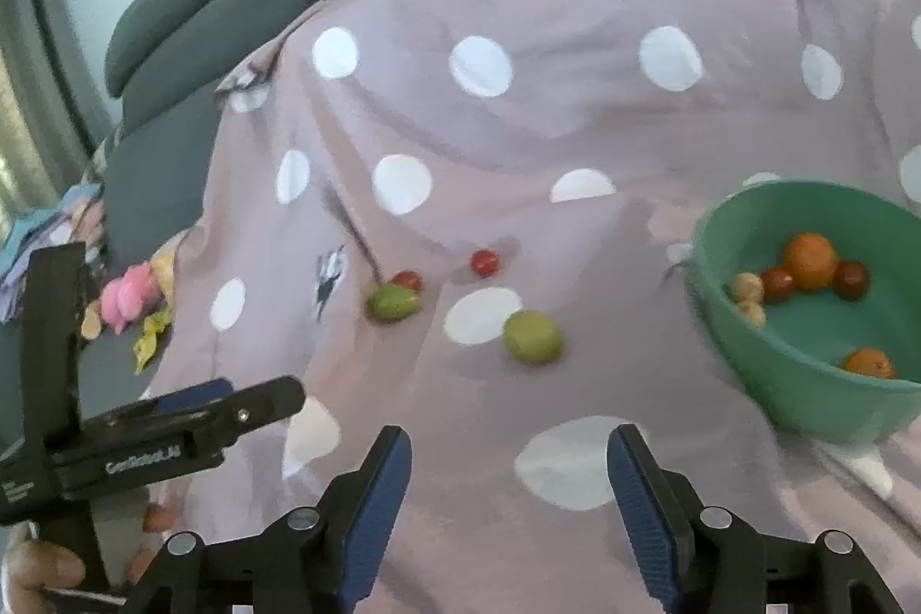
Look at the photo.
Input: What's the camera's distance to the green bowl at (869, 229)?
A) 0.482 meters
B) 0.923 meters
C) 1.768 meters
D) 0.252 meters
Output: D)
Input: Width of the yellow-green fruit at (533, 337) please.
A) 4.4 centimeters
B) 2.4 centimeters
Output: A)
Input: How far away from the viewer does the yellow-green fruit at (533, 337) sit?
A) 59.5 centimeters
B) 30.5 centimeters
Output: B)
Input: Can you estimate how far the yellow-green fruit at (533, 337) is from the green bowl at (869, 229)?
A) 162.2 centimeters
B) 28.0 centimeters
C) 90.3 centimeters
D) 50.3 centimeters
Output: B)
